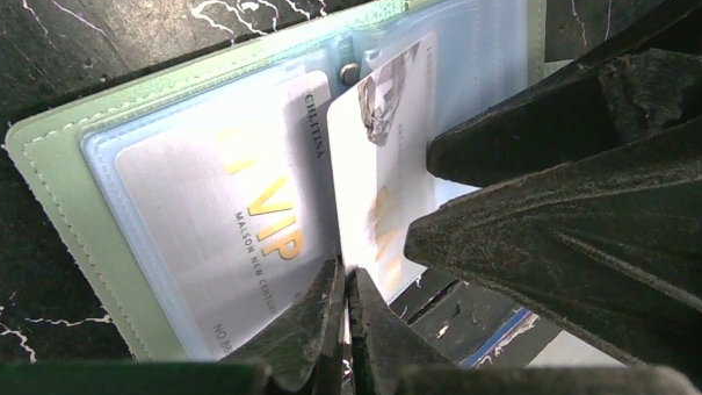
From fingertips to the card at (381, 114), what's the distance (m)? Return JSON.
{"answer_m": 0.05}
